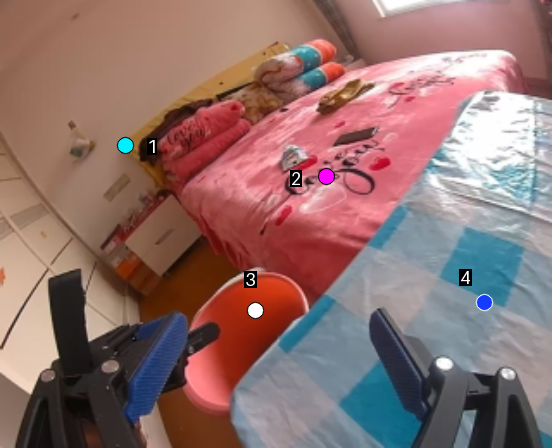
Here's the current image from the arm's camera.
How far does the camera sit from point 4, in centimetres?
11.6 cm
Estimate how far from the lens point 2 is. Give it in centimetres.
58.3 cm
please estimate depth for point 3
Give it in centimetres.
42.1 cm
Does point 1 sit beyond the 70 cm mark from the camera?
yep
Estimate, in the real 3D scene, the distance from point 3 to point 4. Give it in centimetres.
36.6 cm
